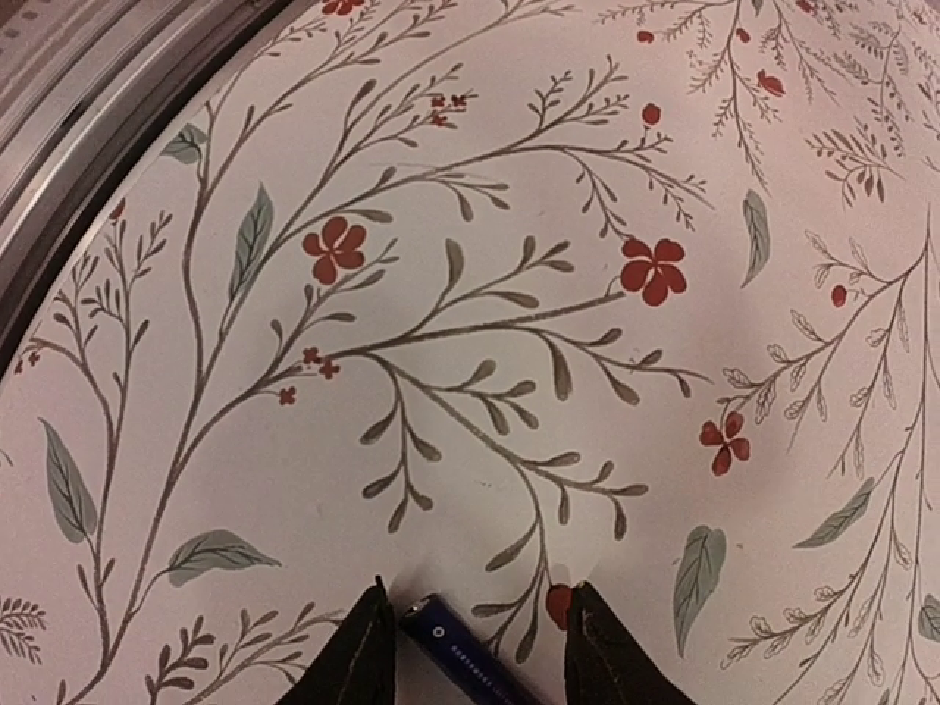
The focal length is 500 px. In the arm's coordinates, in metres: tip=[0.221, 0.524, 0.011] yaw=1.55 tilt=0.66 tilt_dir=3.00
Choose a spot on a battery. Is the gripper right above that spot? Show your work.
Battery: pixel (429, 620)
Where the gripper would land: (477, 600)
Offset right in the picture: about -0.010 m
Offset up in the picture: about -0.003 m
Picture right, in the arm's axes = (cos(yaw), sin(yaw)) = (cos(1.55), sin(1.55)) = (0.021, 1.000)
Picture up, in the arm's axes = (-sin(yaw), cos(yaw)) = (-1.000, 0.021)
Move = offset right * picture right + offset up * picture up = -0.010 * (0.021, 1.000) + (-0.003) * (-1.000, 0.021) = (0.003, -0.010) m
Target = tip + move = (0.221, 0.524) + (0.003, -0.010) = (0.224, 0.514) m
Length of the move = sqrt(0.003^2 + (-0.010)^2) = 0.010 m
Lined up (within 0.02 m)? 0.010 < 0.02, so yes
